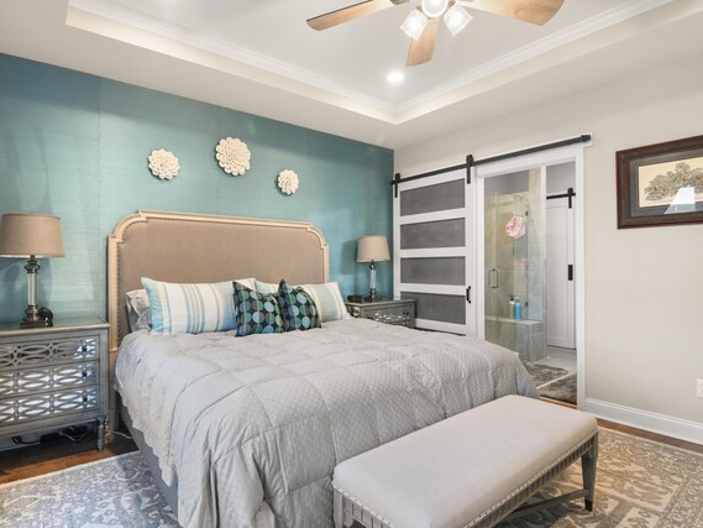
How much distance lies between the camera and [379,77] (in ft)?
11.8

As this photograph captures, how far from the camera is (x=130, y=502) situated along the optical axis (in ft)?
6.64

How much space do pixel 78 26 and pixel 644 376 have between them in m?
4.49

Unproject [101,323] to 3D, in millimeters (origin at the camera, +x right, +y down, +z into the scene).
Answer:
(-1652, 392, 2636)

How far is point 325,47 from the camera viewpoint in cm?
308

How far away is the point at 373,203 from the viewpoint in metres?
4.93

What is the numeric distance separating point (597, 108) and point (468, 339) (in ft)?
7.20

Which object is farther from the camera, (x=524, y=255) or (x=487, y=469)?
(x=524, y=255)

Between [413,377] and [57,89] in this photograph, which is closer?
[413,377]

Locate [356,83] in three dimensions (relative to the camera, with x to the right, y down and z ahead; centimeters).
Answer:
(4, -163, 370)

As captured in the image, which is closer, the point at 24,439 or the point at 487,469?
the point at 487,469

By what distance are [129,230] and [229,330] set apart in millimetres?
1113

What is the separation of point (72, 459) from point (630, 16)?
4473mm

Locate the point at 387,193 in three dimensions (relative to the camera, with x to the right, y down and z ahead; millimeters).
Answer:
(437, -871, 5081)

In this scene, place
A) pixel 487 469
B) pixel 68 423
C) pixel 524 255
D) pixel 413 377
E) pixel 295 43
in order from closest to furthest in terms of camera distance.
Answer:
pixel 487 469, pixel 413 377, pixel 68 423, pixel 295 43, pixel 524 255

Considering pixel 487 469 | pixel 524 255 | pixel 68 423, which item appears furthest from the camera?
pixel 524 255

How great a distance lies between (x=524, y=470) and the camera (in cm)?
155

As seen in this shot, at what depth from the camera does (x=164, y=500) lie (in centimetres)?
205

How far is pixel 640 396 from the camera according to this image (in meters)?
3.11

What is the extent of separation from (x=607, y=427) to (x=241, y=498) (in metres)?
2.89

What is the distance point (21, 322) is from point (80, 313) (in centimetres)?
46

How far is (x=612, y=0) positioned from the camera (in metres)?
2.57

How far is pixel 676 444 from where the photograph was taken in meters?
2.80
